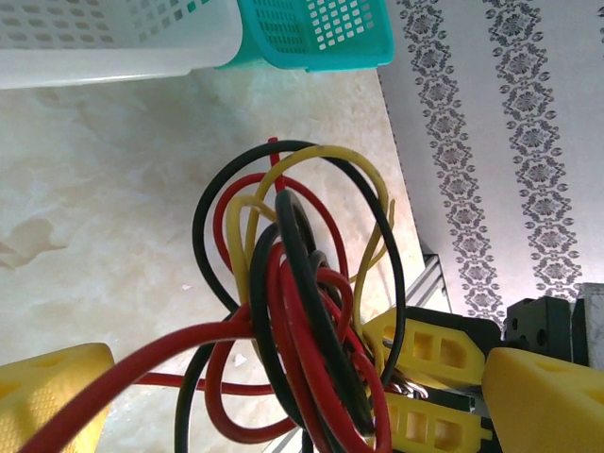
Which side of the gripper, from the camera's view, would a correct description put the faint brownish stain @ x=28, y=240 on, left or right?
Left
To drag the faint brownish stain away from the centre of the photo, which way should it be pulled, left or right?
Left
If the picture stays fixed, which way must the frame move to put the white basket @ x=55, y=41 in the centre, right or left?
Left
